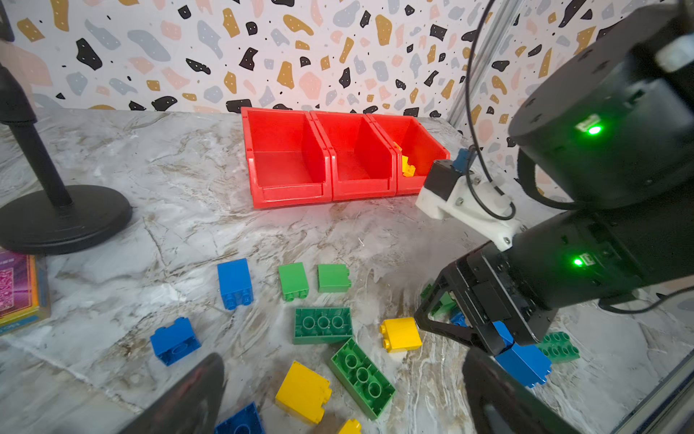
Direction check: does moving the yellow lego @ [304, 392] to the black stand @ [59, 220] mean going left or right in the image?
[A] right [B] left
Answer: B
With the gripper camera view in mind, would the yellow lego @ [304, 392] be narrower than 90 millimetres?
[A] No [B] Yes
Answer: B
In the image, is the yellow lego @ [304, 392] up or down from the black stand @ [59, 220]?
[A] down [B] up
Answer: A
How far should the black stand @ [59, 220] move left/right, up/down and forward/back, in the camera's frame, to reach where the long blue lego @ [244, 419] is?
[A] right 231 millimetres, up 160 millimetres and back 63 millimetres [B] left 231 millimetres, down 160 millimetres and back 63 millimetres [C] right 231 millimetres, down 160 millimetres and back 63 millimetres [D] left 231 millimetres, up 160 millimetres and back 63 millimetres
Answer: C
